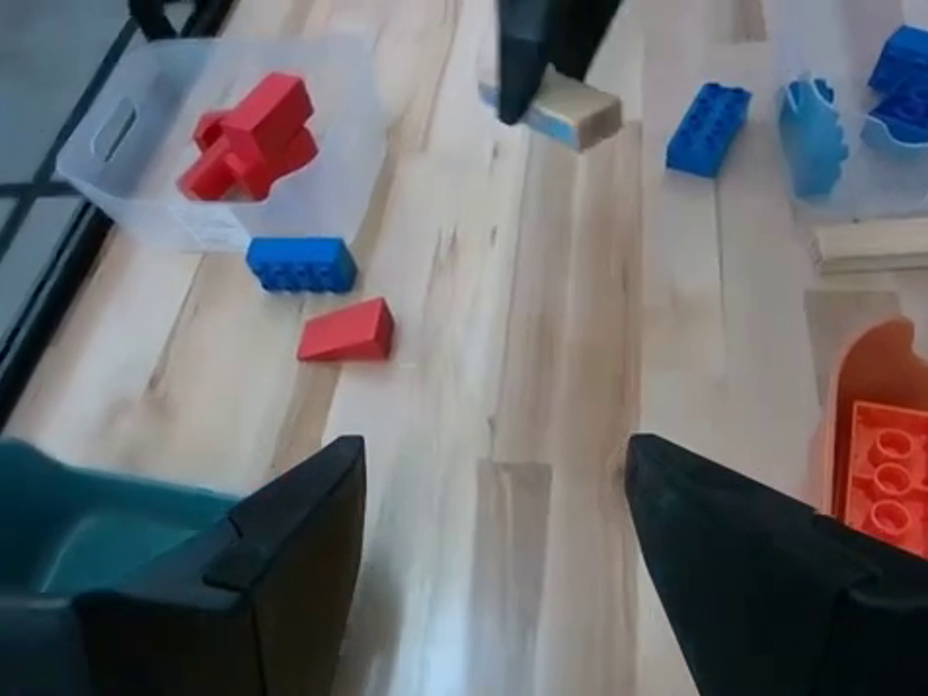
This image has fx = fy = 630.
[request] Which way in the image should the blue brick at pixel x=714, y=117 be dragged so it ends up nearer the light-wood block at pixel x=895, y=244, right or left?
[reply] Right.
[request] If each object's y is its pixel distance from the top edge of the image, which is nearer zero, the light-wood block at pixel x=895, y=244 or the blue brick at pixel x=714, y=117?
[reply] The blue brick.
[request] Which side edge, right or left, could the light-wood block at pixel x=895, y=244 reach with the shorter sideways trip?
[reply] Right.
